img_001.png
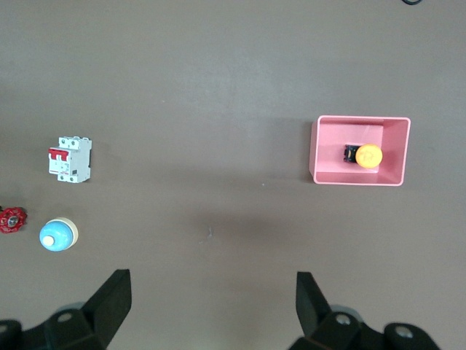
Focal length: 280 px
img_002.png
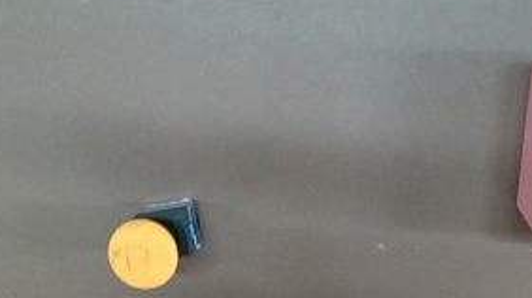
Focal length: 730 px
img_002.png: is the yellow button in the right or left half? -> left
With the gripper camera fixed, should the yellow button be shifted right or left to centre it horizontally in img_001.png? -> left
